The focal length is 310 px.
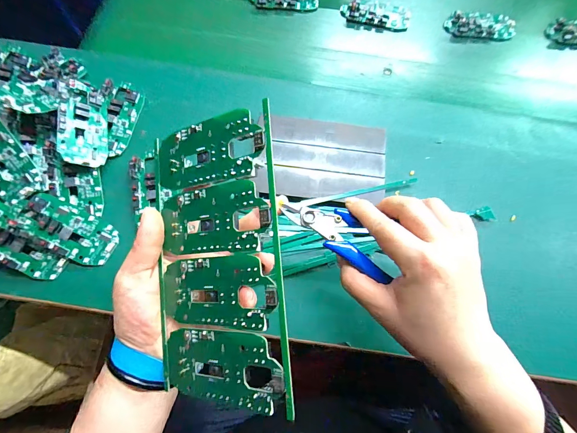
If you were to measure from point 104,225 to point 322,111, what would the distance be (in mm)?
272

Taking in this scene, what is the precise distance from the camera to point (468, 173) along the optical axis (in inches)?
14.24

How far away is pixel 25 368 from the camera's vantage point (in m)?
0.42

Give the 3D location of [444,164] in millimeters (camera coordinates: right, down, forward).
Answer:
(185, -62, 363)

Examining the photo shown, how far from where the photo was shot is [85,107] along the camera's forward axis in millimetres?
330

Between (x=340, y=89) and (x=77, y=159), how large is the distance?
12.08 inches

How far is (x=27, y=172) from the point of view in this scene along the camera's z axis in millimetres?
301

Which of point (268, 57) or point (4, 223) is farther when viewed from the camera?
point (268, 57)

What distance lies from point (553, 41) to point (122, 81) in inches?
23.14

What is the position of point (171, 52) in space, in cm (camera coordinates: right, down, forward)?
(-15.4, -21.6, 40.4)

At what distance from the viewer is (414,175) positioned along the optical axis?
1.159 ft

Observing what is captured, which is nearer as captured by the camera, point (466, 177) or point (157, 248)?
point (157, 248)

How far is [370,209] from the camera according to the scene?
9.06 inches

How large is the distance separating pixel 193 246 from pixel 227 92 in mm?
233

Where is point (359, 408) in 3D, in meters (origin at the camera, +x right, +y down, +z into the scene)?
(0.070, 0.189, 0.305)

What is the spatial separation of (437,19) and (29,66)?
0.53 metres

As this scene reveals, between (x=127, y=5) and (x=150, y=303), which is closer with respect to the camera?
(x=150, y=303)

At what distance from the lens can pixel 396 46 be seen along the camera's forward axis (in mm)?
432

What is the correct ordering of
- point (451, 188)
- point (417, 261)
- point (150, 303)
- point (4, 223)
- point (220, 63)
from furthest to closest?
1. point (220, 63)
2. point (451, 188)
3. point (4, 223)
4. point (150, 303)
5. point (417, 261)

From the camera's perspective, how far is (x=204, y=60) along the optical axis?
15.82 inches

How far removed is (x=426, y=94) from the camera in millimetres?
389

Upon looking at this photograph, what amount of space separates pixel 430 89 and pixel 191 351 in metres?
0.40

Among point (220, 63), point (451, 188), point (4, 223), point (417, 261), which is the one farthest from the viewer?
point (220, 63)
